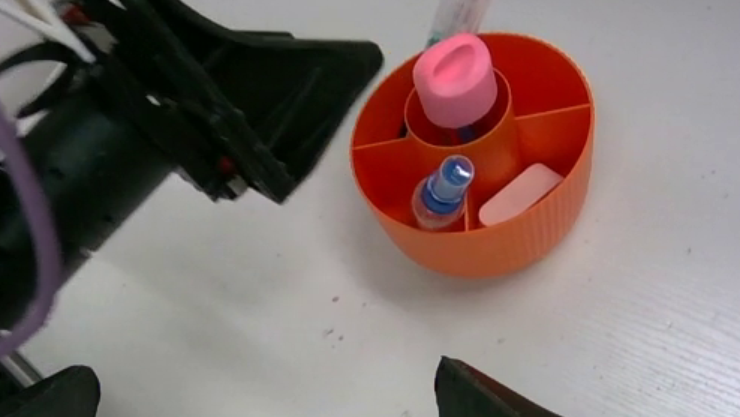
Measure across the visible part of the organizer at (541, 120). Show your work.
True size ≈ 14.4 cm
Edge pixels: (364, 195), (594, 122)
Size in the image = √((594 − 364)² + (195 − 122)²) = 241 px
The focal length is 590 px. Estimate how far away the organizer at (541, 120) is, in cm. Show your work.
Distance from the camera = focal length × true size / size in the image = 590 × 14.4 / 241 = 35.3 cm
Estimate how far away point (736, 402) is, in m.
0.337
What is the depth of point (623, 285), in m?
0.385
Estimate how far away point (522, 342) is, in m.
0.399
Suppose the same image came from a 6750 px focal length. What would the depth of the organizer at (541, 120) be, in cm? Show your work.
Distance from the camera = focal length × true size / size in the image = 6750 × 14.4 / 241 = 403.3 cm
